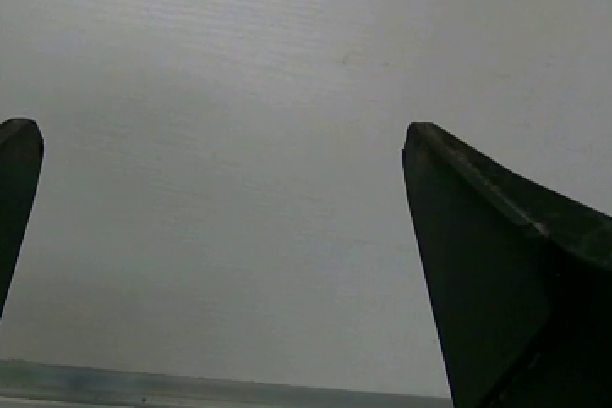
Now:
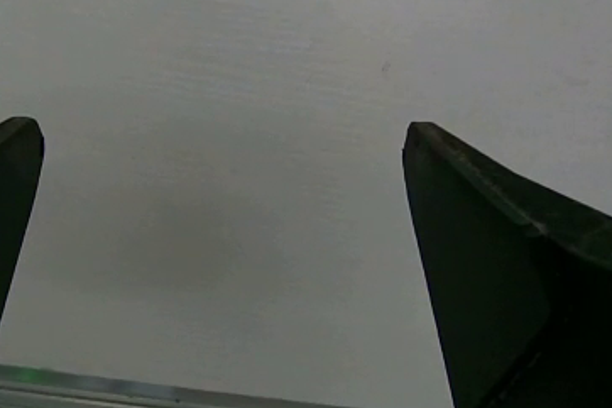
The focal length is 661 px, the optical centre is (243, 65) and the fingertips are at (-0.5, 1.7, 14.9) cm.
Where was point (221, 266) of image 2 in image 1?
[193, 248]
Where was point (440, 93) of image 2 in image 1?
[395, 83]
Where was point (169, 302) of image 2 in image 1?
[140, 286]
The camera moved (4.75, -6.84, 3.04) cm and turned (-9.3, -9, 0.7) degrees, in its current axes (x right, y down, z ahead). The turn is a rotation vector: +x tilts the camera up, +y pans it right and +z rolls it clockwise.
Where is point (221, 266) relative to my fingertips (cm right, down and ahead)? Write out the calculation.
In image 1: (193, 248)
Lens distortion: small
With the camera's turn undone = (193, 248) rotated by (9.3, 9, -0.7) degrees = (299, 136)
Disparity in y = 136 − 266 = -130 px
Pixels from centre = 136 − 65 = 71 px
Depth = (focal length × move down − pixels from centre × move ahead) ÷ disparity = (661 × (-6.84) − 71 × 3.04) ÷ (-130) = (-4521.24 − 215.84) ÷ (-130) = -4737.08 ÷ (-130) = 36.4 cm
Right of the camera = (x − centre x) × depth ÷ focal length = (221 − 243) × 36.4 ÷ 661 = -1.2 cm
Down from the camera = (y − centre y) × depth ÷ focal length = (266 − 65) × 36.4 ÷ 661 = 11.1 cm
From the fingertips = (right, down, depth) − fingertips = (-1.2, 11.1, 36.4) − (-0.5, 1.7, 14.9) = (-0.7, 9.4, 21.5) cm
Would the fingertips close on that exact spot? no
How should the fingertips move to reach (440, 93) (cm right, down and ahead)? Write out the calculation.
In image 1: (395, 83)
Lens distortion: small
With the camera's turn undone = (395, 83) rotated by (9.3, 9, -0.7) degrees = (511, -30)
Disparity in y = -30 − 93 = -123 px
Pixels from centre = -30 − 65 = -95 px
Depth = (focal length × move down − pixels from centre × move ahead) ÷ disparity = (661 × (-6.84) − (-95) × 3.04) ÷ (-123) = (-4521.24 − (-288.8)) ÷ (-123) = -4232.44 ÷ (-123) = 34.4 cm
Right of the camera = (x − centre x) × depth ÷ focal length = (440 − 243) × 34.4 ÷ 661 = 10.3 cm
Down from the camera = (y − centre y) × depth ÷ focal length = (93 − 65) × 34.4 ÷ 661 = 1.5 cm
From the fingertips = (right, down, depth) − fingertips = (10.3, 1.5, 34.4) − (-0.5, 1.7, 14.9) = (10.8, -0.2, 19.5) cm
Would the fingertips close on that exact spot? no
